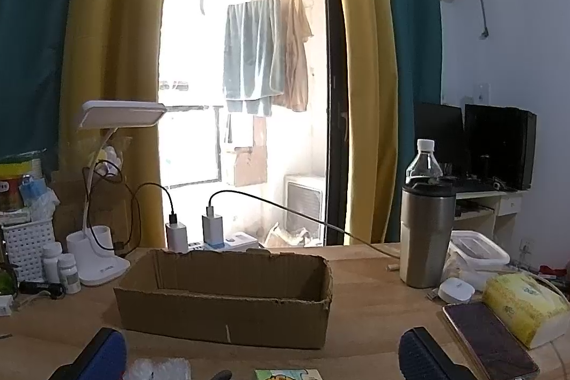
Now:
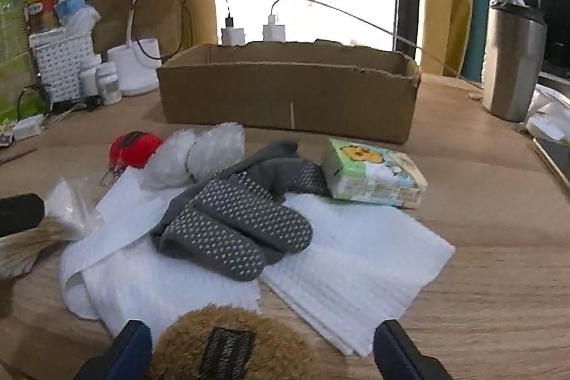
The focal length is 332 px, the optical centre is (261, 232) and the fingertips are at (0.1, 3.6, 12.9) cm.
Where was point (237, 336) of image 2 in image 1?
out of view
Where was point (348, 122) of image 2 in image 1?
[273, 338]
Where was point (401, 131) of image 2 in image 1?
[318, 341]
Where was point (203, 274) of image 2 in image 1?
out of view
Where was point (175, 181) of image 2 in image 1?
out of view
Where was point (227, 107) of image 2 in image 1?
[173, 323]
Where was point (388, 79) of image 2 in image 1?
[304, 307]
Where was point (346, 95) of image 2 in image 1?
[270, 321]
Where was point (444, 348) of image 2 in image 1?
out of view
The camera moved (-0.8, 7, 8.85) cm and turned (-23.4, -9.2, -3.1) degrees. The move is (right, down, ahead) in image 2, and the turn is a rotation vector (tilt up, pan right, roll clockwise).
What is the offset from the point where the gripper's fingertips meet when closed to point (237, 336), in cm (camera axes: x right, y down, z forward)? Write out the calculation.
In image 1: out of view, so can't triangulate
Depth by eye ≈ 11.6 cm
Right of the camera ≈ -0.9 cm
Down from the camera ≈ 3.8 cm
Offset = (right, down, depth) − fingertips = (-0.9, 3.8, 11.6) − (0.1, 3.6, 12.9) = (-1.0, 0.2, -1.3) cm
Between the fingers? yes
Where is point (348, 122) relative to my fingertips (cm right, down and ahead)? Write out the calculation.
In image 1: (273, 338)
Lens distortion: too large to triangulate
Depth by eye ≈ 28.5 cm
Right of the camera ≈ 7.9 cm
Down from the camera ≈ -10.1 cm
Offset = (right, down, depth) − fingertips = (7.9, -10.1, 28.5) − (0.1, 3.6, 12.9) = (7.8, -13.7, 15.6) cm
Between the fingers? no
